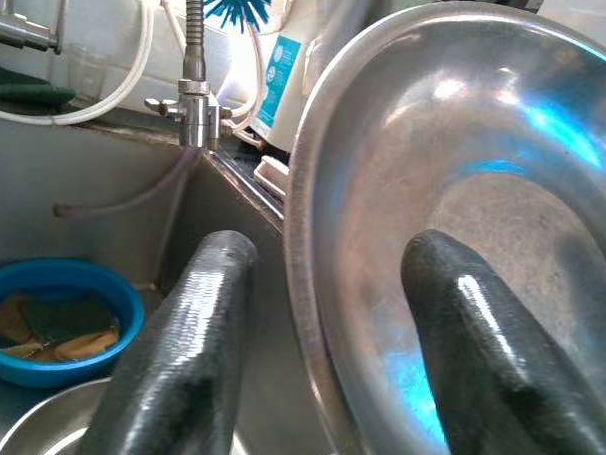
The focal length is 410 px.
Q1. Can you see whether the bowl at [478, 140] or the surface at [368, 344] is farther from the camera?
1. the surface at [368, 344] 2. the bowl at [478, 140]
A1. 2

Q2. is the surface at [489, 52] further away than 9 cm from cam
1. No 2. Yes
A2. 2

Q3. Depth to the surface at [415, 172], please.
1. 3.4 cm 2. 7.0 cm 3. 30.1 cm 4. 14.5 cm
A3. 4

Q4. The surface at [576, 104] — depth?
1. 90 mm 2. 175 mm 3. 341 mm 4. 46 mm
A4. 2

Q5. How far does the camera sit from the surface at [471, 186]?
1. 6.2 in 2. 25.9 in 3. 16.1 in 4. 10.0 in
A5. 1

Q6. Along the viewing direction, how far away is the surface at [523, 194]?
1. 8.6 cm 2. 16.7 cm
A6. 2

